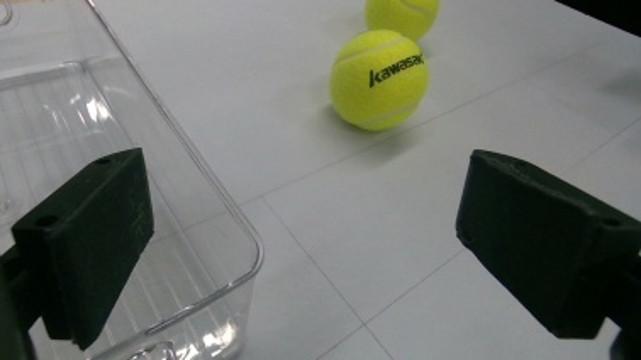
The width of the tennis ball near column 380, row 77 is 2.4 inches.
